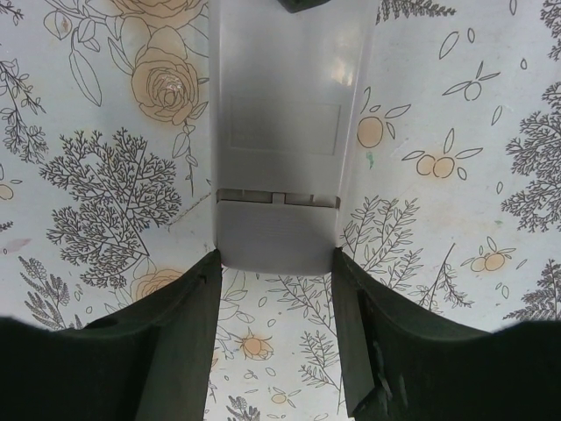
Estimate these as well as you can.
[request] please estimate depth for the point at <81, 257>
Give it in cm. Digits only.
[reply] 17
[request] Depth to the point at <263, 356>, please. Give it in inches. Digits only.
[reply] 8
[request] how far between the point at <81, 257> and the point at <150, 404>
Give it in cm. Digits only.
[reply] 13
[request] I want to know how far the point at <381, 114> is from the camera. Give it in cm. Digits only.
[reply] 14
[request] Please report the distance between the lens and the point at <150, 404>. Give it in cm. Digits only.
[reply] 7
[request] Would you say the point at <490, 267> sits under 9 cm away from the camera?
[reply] no
